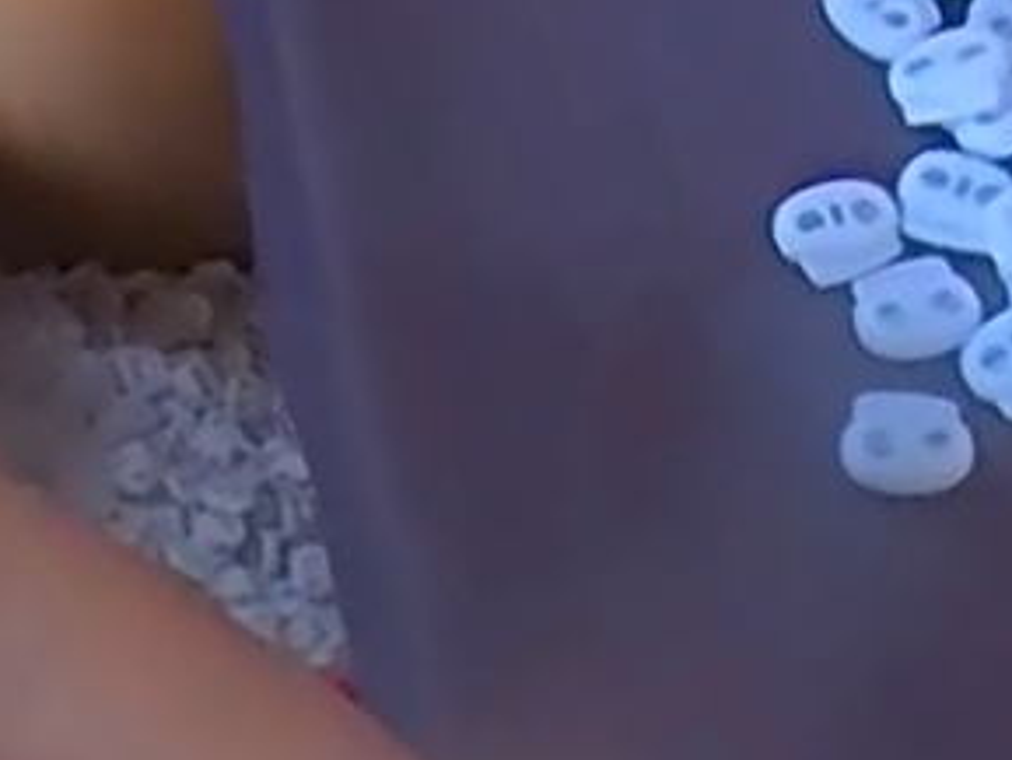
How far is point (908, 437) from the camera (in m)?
0.340
